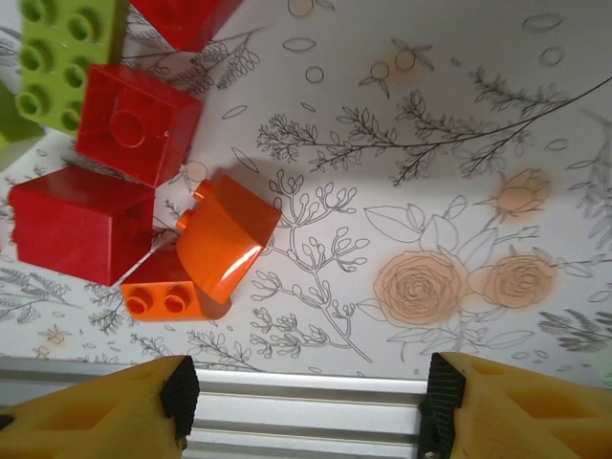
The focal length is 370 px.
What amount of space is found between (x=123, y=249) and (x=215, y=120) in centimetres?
6.2

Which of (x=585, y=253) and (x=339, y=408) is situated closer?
(x=585, y=253)

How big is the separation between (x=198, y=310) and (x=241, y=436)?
4.50 inches

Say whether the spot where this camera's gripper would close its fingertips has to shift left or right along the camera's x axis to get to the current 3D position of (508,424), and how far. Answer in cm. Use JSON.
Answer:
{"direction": "right", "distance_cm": 3.1}

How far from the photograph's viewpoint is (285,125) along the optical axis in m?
0.14

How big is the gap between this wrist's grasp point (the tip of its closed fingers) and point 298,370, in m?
0.10

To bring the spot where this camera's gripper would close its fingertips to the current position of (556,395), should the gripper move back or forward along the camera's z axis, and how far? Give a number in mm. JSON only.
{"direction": "back", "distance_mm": 24}

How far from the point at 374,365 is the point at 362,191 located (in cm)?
9.0

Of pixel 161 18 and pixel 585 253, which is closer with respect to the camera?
pixel 161 18

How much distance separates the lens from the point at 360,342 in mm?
178

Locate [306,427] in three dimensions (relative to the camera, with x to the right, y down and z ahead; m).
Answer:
(-0.001, 0.111, 0.207)

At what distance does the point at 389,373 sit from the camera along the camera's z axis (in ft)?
0.60

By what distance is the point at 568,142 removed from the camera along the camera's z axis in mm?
132

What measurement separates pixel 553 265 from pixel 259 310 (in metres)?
0.13

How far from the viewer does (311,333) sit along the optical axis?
17.9 cm

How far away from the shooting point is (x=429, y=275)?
160 mm

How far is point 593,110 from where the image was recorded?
0.13 metres

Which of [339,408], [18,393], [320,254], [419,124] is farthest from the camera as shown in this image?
[18,393]

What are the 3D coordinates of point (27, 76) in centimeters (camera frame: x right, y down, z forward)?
(-10.3, -5.6, 13.5)

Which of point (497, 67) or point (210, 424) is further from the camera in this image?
point (210, 424)

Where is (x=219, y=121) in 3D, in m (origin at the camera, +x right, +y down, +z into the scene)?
(-0.034, -0.041, 0.144)

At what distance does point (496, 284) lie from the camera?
0.16 metres

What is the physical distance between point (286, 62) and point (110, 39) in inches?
2.40

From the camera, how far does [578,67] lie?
0.402 ft

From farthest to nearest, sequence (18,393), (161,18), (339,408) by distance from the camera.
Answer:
1. (18,393)
2. (339,408)
3. (161,18)

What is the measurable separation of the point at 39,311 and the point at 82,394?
159 mm

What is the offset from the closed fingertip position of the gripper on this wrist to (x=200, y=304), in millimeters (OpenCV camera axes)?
(-43, -6, 52)
